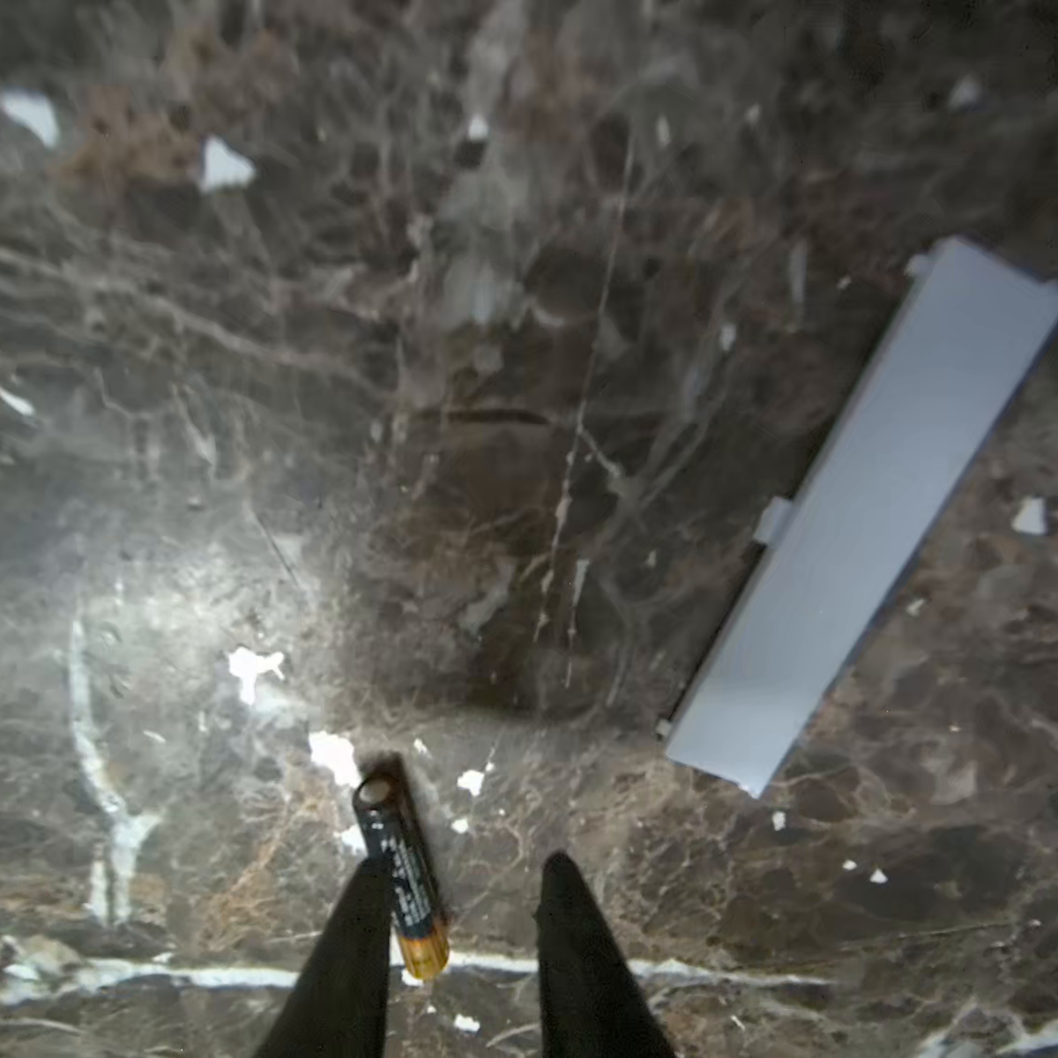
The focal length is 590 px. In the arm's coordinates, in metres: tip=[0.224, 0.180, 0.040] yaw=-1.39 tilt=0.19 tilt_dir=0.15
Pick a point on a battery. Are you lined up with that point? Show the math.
Battery: pixel (383, 806)
Going straight down, the gripper lands at: (463, 767)
Gap right in the image ≈ -0.016 m
Gap up in the image ≈ -0.004 m
Image right, in the arm's axes = (cos(yaw), sin(yaw)) = (cos(-1.39), sin(-1.39)) = (0.180, -0.984)
Image up, in the arm's axes = (-sin(yaw), cos(yaw)) = (0.984, 0.180)
Move = gap right · image right + gap up · image up = -0.016 · (0.180, -0.984) + (-0.004) · (0.984, 0.180) = (-0.007, 0.015) m
New position = tip + move = (0.224, 0.180) + (-0.007, 0.015) = (0.217, 0.195) m
Length of the move = √((-0.007)² + 0.015²) = 0.017 m
Lined up (within 0.02 m)? 0.017 < 0.02, so yes
